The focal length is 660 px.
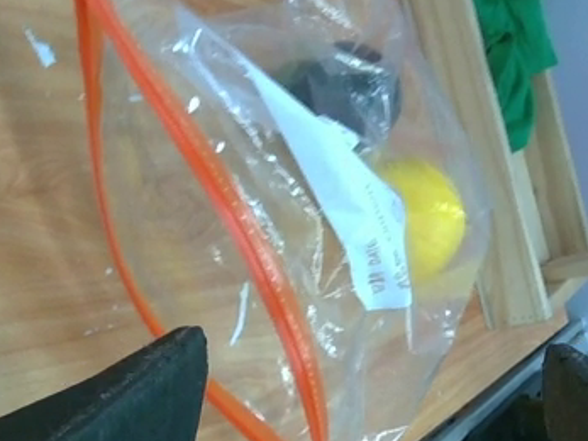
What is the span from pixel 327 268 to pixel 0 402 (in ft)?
0.375

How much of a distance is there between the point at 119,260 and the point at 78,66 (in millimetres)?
79

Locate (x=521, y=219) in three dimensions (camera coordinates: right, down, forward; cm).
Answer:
(18.3, -0.1, 51.9)

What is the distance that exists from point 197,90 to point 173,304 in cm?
10.9

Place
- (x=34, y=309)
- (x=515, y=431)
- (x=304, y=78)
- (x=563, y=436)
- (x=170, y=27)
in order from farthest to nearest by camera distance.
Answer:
(x=515, y=431), (x=304, y=78), (x=34, y=309), (x=170, y=27), (x=563, y=436)

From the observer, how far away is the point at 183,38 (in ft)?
0.697

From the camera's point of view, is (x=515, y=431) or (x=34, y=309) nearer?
(x=34, y=309)

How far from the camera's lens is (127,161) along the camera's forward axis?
0.287 meters

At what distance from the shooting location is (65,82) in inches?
10.71

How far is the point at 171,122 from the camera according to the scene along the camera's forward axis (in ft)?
0.666

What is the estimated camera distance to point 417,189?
368 mm

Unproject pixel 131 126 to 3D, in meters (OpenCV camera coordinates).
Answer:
(-0.068, -0.039, 0.293)

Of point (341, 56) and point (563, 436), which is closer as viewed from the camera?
point (563, 436)

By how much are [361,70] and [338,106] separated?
24 mm

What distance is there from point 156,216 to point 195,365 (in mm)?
158

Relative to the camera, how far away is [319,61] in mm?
268

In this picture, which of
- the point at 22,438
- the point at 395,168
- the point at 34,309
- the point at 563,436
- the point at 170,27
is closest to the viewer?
the point at 22,438

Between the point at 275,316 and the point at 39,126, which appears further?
the point at 39,126

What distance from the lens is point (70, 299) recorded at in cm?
24.9

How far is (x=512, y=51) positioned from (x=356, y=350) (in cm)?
49.9

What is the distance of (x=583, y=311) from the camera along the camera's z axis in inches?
31.74

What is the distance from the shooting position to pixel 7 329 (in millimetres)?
229

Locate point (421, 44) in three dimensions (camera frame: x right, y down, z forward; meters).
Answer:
(0.106, -0.144, 0.549)
